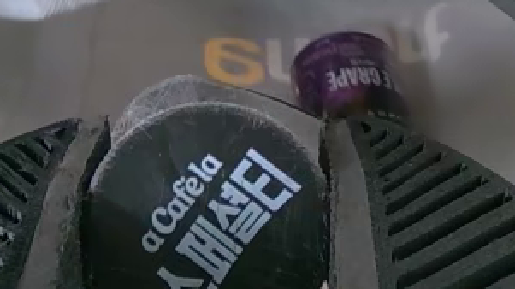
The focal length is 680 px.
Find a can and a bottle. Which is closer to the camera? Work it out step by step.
Can: pixel (348, 69), depth ≈ 32.8 cm
Bottle: pixel (206, 236), depth ≈ 9.9 cm
Comparison: 9.9 < 32.8
Closer to the camera: bottle
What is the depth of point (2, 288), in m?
0.077
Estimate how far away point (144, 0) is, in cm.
41.5
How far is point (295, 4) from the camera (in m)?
0.432
